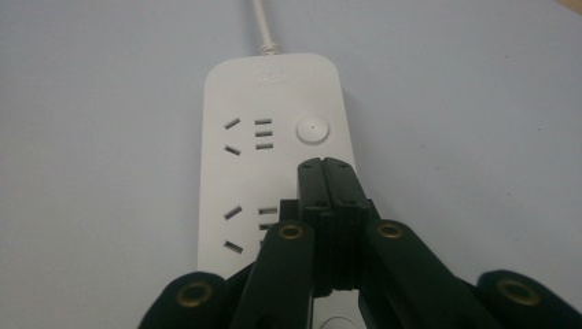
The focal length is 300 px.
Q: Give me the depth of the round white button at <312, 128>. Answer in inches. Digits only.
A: 5.2
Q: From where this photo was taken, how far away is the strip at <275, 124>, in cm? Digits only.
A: 13.5
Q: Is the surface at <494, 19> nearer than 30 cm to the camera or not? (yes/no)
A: Yes
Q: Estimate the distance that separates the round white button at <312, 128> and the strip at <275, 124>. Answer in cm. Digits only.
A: 1.7
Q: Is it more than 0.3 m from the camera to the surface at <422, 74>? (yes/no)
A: No
